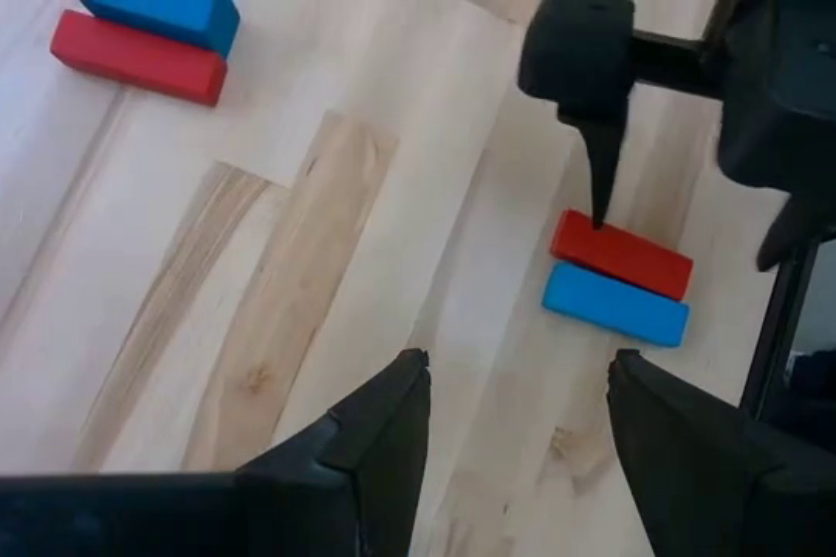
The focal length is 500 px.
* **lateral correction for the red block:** right
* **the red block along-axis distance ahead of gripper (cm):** 16
